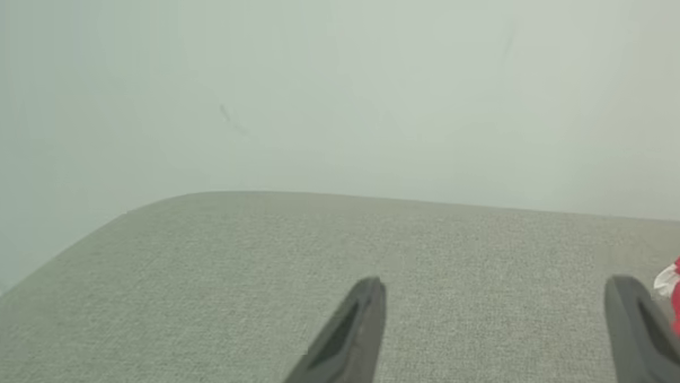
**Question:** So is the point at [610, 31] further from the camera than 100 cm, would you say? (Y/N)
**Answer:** N.

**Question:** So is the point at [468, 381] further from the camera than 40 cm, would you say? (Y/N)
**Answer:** N.

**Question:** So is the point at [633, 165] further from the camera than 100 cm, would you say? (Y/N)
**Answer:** N.

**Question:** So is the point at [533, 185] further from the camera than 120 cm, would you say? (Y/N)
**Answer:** N.

